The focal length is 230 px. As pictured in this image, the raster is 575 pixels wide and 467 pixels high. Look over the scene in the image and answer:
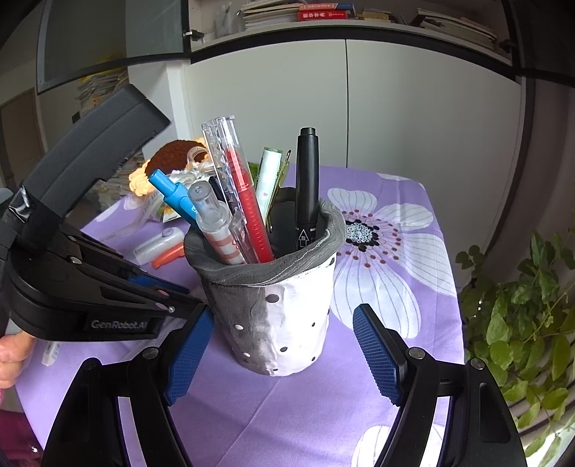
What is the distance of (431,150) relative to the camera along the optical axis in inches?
19.83

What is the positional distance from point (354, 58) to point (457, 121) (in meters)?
0.310

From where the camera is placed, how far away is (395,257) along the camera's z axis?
216 mm

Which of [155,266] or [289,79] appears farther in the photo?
[289,79]

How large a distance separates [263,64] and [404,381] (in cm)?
70.0

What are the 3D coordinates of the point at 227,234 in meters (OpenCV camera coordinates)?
(-0.021, 0.000, 0.078)

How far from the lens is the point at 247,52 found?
1.641ft

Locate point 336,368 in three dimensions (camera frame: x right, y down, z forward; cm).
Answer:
(3.3, 8.9, 13.2)

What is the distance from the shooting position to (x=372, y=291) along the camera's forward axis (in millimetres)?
186

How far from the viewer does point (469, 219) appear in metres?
0.556

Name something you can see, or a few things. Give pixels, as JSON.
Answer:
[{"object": "grey-and-white dotted pen holder", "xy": [286, 319]}, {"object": "potted plant", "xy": [528, 307]}]

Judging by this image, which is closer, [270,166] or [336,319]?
[270,166]

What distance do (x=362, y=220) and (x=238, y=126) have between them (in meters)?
0.553

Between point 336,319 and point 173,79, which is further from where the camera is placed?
point 173,79

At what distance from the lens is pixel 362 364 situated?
5.19 inches

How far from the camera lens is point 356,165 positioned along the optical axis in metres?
0.612

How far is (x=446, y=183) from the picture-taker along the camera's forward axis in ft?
1.758

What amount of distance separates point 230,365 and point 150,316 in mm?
75
